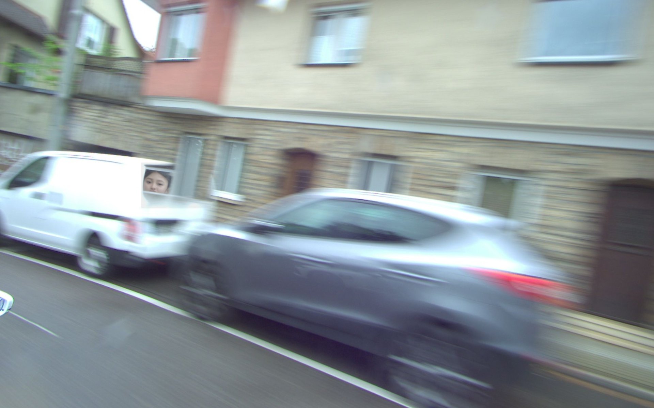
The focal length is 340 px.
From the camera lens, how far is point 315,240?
326 centimetres

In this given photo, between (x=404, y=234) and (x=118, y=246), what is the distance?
4103mm

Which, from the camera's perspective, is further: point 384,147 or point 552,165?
point 384,147

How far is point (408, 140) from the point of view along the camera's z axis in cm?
648

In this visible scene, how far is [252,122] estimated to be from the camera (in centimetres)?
825

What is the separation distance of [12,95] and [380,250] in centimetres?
1384

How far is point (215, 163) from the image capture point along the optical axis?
874 cm

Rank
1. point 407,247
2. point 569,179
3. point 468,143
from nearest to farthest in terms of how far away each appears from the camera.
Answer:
1. point 407,247
2. point 569,179
3. point 468,143

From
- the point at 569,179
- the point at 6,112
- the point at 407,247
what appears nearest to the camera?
the point at 407,247

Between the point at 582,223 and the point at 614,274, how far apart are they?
0.91 meters

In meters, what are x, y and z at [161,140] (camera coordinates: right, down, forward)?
(-4.82, -2.02, 9.71)

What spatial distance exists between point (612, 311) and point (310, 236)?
4876 millimetres

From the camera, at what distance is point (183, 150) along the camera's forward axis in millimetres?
9536

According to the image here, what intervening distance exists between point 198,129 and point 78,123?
452cm

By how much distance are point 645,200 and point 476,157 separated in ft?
8.13

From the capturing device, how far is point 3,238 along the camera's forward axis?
5.90 meters

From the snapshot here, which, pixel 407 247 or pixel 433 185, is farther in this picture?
pixel 433 185

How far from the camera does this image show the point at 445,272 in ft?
8.77

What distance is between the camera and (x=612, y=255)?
5.26 metres

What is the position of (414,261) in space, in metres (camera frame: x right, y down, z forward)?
(0.71, 0.39, 2.79)

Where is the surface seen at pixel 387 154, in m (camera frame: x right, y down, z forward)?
(1.17, -1.12, 6.66)

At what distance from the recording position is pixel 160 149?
970 cm
